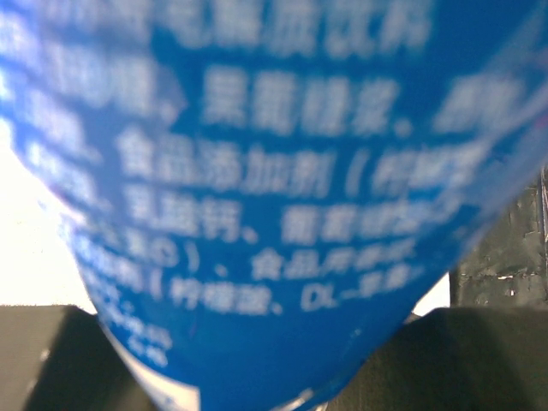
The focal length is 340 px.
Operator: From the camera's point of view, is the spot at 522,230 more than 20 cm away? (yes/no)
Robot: Yes.
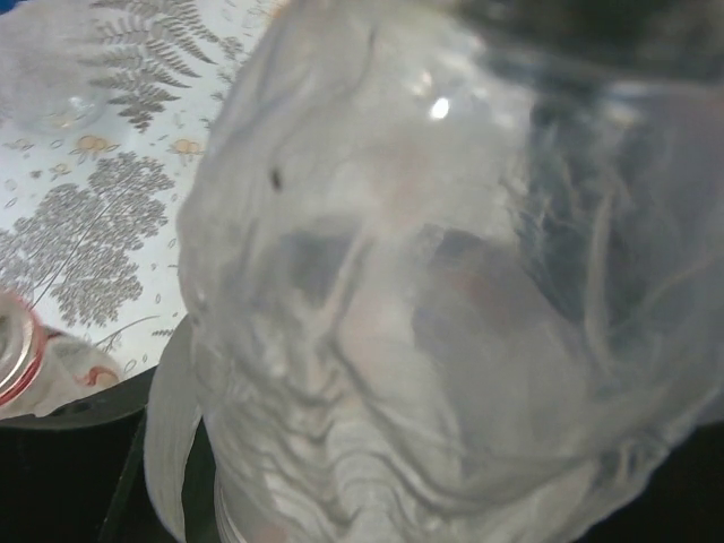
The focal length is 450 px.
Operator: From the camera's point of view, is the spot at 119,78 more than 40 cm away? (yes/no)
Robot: No.
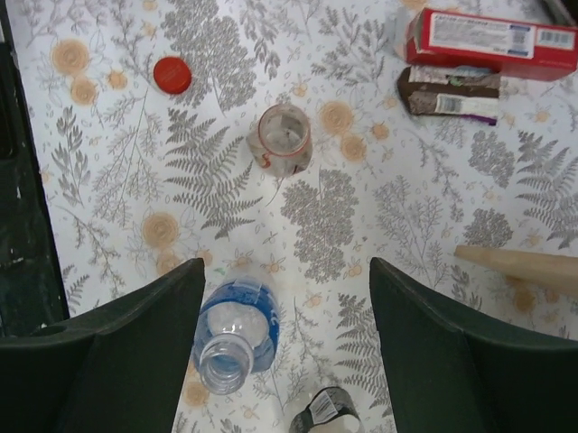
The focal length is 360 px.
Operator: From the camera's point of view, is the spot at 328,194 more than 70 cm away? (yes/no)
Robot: No.
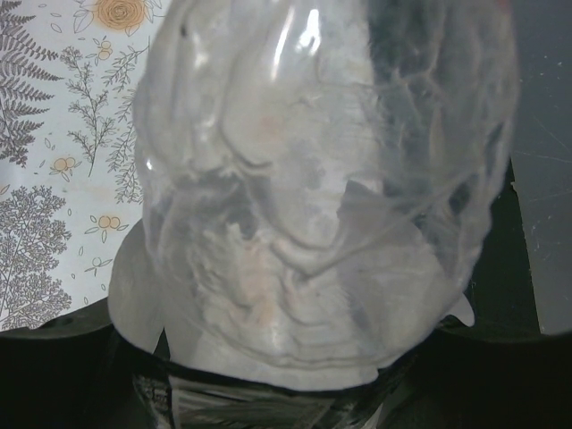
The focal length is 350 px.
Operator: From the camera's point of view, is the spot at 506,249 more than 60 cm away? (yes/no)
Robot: No.
